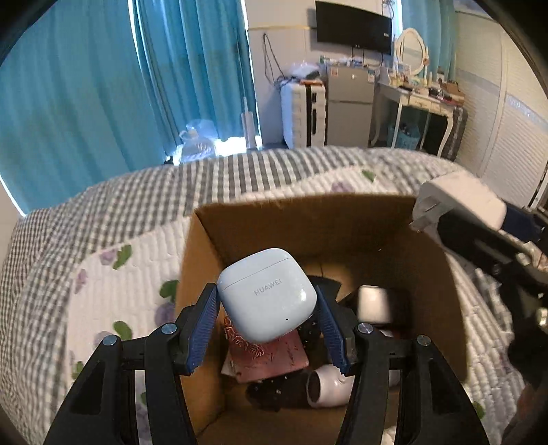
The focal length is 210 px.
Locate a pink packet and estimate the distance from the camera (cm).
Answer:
(270, 356), 16.5 cm

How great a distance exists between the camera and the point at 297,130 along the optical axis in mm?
1411

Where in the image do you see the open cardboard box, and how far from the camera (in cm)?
(308, 223), 19.1 cm

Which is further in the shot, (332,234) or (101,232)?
(101,232)

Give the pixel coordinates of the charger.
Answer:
(459, 198)

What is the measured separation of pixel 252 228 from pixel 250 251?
41 mm

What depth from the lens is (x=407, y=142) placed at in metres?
1.401

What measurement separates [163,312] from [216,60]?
75.43 inches

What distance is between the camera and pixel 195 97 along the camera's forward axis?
1.523 metres

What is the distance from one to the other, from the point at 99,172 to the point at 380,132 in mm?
2278

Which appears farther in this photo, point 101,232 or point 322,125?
point 322,125

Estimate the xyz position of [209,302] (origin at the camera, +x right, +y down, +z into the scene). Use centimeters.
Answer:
(-2.6, 3.2, 9.1)

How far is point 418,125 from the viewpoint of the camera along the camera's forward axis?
4.815 ft

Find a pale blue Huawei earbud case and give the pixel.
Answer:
(265, 294)

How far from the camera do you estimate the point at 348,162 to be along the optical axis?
340 millimetres

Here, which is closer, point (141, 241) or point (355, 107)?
point (141, 241)

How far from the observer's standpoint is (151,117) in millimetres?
1404

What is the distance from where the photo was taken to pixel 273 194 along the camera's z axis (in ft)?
1.001

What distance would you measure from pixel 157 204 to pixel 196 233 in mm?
203

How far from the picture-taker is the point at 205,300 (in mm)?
91

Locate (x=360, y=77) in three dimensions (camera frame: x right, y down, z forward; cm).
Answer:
(68.9, -114.2, 111.2)

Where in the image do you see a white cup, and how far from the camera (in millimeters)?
(328, 385), 133 millimeters
